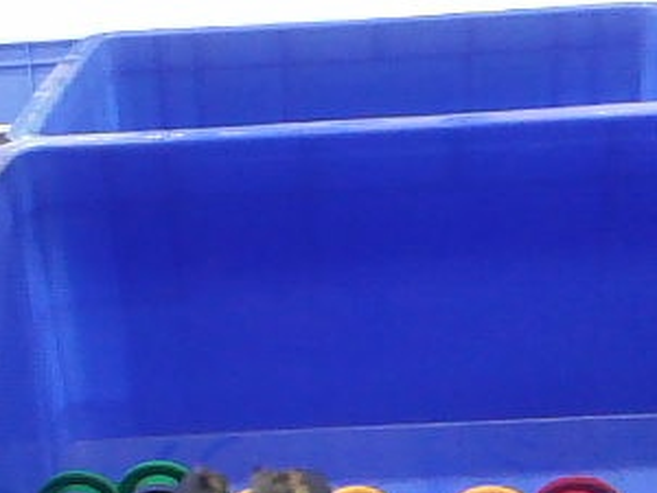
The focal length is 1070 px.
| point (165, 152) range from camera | 49.0 centimetres. |
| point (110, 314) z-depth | 51.6 centimetres. |
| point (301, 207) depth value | 50.5 centimetres. |
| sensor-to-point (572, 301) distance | 53.4 centimetres. |
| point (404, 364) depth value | 53.9 centimetres. |
